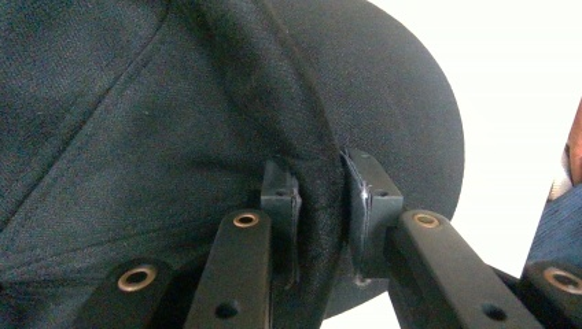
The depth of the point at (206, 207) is 12.6cm.
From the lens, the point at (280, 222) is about 8.0cm away.
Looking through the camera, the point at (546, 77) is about 25.8cm away.
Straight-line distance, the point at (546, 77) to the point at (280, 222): 30.2cm.
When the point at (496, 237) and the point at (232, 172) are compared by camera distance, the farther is the point at (496, 237).
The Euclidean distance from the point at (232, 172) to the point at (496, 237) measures 26.2cm.
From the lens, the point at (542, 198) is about 26.3cm away.
